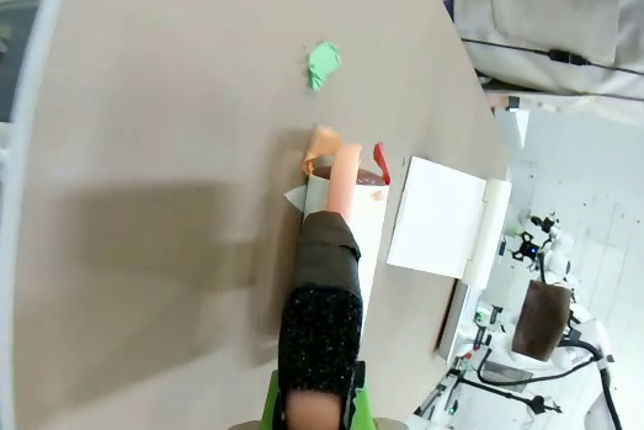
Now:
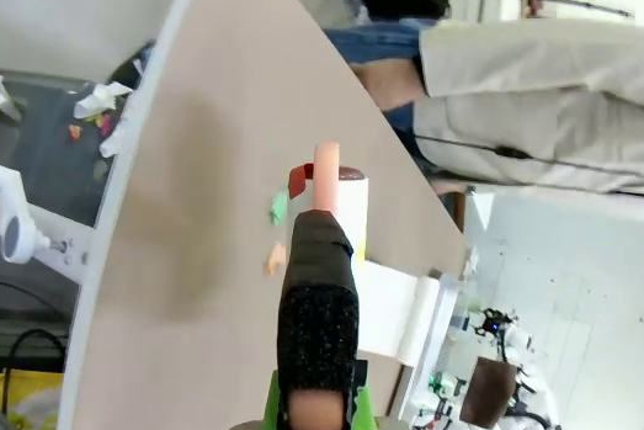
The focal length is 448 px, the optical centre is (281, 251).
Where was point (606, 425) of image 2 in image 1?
[641, 356]
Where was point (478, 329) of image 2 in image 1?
[515, 253]
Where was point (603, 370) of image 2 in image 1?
[638, 298]
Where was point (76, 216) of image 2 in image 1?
hidden
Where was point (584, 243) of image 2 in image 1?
[615, 166]
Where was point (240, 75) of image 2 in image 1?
out of view
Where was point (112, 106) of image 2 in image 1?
hidden
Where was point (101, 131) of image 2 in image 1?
hidden
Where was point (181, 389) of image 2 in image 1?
[193, 343]
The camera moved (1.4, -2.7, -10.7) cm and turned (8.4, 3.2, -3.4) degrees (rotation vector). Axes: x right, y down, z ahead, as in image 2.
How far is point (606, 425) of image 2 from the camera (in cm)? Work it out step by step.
Same point in image 1: (641, 356)
Lens distortion: too large to triangulate
Depth ~ 298.9 cm
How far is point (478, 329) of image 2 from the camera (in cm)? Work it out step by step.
Same point in image 1: (515, 253)
Lens distortion: too large to triangulate
Depth ~ 224.6 cm
